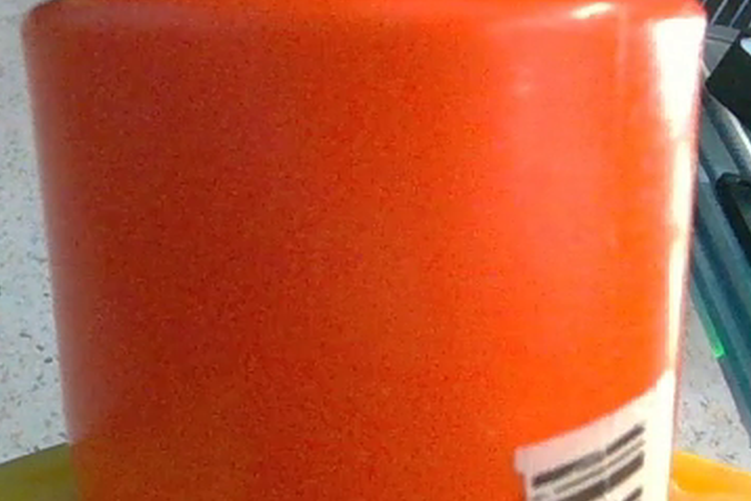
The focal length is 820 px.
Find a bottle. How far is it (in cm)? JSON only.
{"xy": [353, 208], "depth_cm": 4.8}
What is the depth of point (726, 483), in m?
0.074
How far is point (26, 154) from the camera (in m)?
0.407
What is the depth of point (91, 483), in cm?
6.0
